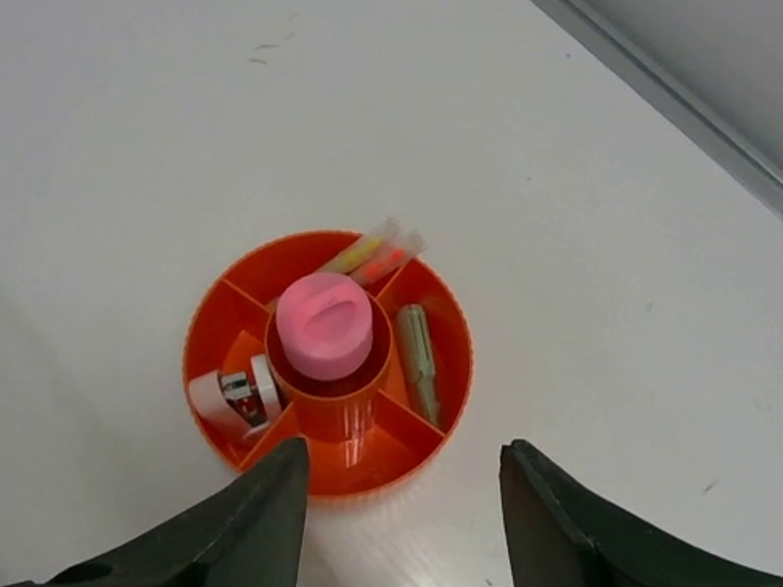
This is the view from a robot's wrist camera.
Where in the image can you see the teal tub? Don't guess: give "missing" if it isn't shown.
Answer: missing
